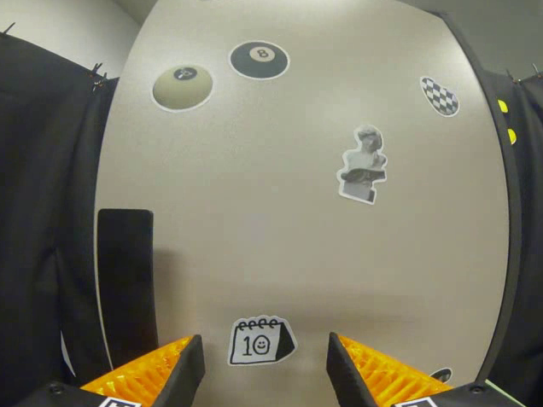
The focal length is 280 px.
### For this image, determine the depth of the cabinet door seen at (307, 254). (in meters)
0.156 m

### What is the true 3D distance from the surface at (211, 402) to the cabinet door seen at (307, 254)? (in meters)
0.129 m

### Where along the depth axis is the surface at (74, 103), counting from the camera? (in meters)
0.777 m

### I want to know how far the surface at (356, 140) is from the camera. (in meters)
0.174 m

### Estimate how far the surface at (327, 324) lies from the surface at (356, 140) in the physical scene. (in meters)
0.137 m

